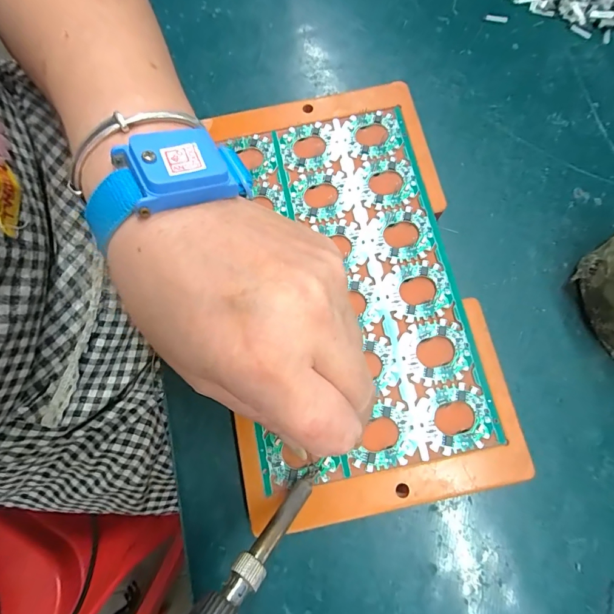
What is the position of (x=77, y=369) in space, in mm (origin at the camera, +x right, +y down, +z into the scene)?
(-161, 44, 257)

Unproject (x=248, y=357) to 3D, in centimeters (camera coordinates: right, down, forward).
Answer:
(-1.7, 1.4, 10.5)

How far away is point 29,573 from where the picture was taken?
431 mm

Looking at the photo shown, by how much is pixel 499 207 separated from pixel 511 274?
0.044 meters

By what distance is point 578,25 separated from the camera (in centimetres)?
25.6

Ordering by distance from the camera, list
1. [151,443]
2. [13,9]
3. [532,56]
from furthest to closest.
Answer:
[151,443], [532,56], [13,9]

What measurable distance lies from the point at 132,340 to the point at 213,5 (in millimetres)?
256

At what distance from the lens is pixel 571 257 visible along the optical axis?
21.5 cm

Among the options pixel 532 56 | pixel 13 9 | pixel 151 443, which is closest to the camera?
pixel 13 9

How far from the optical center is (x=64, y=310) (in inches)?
9.47

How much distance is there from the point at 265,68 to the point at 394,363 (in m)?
0.221

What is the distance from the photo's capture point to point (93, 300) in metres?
0.251

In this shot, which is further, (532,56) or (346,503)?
(532,56)

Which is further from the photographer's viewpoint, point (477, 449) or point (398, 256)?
point (398, 256)

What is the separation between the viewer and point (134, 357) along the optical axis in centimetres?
28.9

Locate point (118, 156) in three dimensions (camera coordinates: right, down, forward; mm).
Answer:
(-68, -54, 132)

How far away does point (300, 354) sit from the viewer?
0.365ft

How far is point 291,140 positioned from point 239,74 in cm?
7.6

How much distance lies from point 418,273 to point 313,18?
0.213 metres

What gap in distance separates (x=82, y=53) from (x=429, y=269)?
18.8 cm

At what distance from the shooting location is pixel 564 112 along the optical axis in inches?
9.50

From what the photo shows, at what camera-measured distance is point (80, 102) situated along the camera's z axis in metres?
0.150

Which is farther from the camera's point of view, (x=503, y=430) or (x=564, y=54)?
(x=564, y=54)
